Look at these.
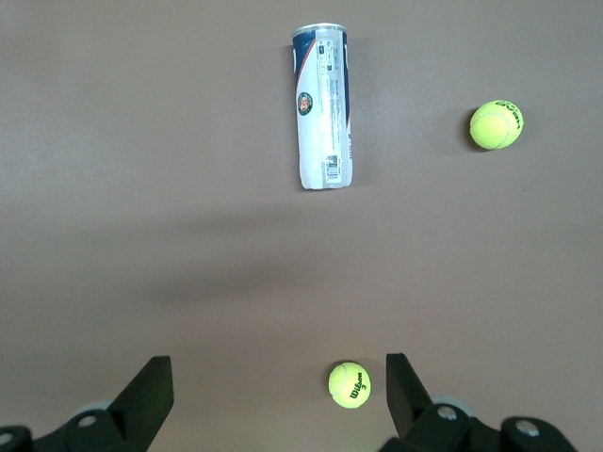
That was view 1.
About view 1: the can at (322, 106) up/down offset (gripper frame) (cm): up: 18.0
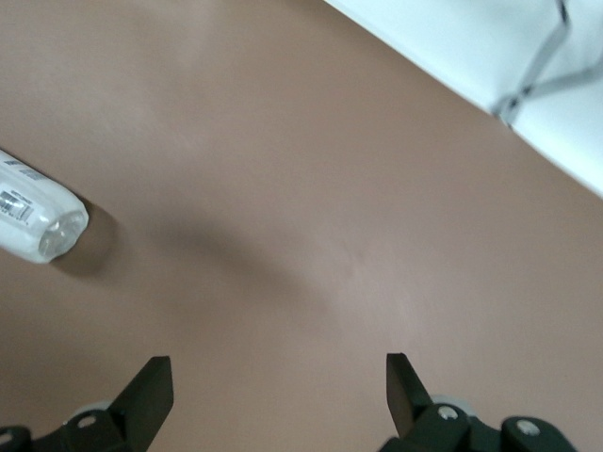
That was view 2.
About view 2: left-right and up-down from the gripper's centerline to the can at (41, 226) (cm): left: 21.8 and up: 4.3
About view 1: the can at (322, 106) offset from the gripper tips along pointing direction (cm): 32.9
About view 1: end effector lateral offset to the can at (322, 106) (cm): right: 3.8
